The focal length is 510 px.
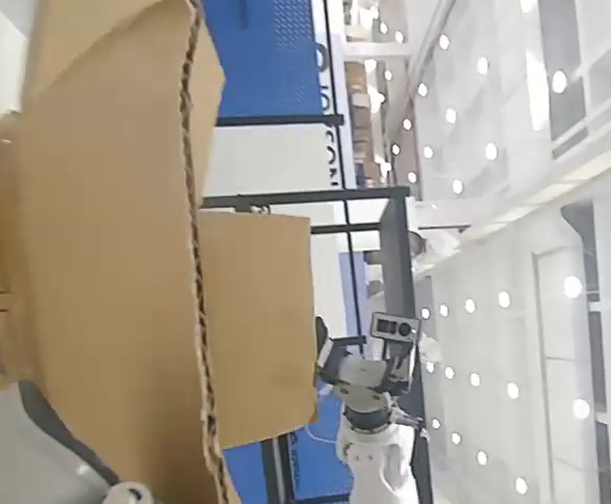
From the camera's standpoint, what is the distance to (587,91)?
514.7 cm

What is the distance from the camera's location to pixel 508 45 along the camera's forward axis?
18.266 ft

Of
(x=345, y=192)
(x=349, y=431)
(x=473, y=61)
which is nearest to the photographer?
(x=349, y=431)

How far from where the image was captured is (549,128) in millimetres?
5521

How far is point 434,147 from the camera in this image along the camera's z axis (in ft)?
20.611

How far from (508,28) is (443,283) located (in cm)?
307.4

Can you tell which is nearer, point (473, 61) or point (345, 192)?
point (345, 192)

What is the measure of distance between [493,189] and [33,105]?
21.071 feet

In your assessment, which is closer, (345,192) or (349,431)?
(349,431)

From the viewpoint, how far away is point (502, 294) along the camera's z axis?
6453 millimetres

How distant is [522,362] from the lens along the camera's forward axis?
5.846 m

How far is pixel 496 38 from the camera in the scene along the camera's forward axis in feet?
18.467

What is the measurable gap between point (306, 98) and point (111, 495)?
326.1cm

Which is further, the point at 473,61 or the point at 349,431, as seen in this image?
the point at 473,61

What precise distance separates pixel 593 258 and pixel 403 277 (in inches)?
202.81

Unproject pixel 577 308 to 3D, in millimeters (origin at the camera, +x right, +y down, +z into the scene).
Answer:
(3038, 565, 5273)

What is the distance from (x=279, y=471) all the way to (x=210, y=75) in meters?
1.008

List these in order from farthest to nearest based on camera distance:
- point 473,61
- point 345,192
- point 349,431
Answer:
point 473,61, point 345,192, point 349,431

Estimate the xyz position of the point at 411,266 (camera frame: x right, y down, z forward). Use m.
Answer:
(0.223, 0.027, 1.087)

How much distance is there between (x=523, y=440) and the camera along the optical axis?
18.267 ft

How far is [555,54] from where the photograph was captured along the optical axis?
5296 mm

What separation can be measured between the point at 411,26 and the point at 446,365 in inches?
161.78

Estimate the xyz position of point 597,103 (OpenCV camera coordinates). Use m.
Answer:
(2.971, -1.569, 5.092)
